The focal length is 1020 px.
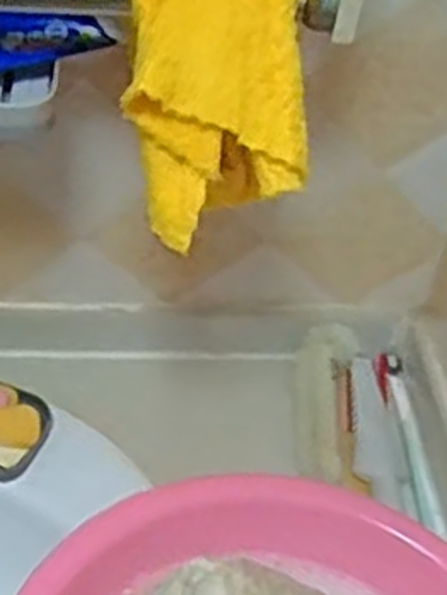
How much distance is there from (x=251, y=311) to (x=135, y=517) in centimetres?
28.7

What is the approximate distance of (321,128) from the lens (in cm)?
76.6

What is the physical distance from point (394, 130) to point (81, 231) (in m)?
0.25

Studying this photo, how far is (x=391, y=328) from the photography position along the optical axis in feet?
2.93

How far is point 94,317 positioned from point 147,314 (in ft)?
0.15

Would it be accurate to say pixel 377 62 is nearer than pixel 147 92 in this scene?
No

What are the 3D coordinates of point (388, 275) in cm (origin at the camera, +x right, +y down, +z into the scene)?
(13.7, -1.8, 87.5)

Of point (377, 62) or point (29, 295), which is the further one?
point (29, 295)

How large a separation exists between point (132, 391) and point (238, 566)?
400 millimetres

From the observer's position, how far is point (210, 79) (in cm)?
53.4

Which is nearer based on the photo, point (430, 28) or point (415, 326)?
point (430, 28)

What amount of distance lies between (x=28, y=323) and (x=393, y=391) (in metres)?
0.32

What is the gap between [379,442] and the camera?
0.83m

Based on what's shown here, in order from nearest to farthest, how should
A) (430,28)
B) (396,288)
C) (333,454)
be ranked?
(430,28) < (333,454) < (396,288)

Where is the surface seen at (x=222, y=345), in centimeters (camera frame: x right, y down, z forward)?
(-0.1, 4.2, 88.8)

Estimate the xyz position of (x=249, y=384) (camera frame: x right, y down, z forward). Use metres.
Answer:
(0.023, 0.077, 0.899)

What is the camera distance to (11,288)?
846 mm

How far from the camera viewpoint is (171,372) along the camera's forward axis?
887 millimetres

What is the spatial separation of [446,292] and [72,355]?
0.32m

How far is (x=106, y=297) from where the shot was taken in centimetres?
85.3

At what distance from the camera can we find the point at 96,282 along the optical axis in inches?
33.16

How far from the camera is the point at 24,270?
0.83 meters

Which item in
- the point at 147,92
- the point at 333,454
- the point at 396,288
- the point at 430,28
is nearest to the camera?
the point at 147,92
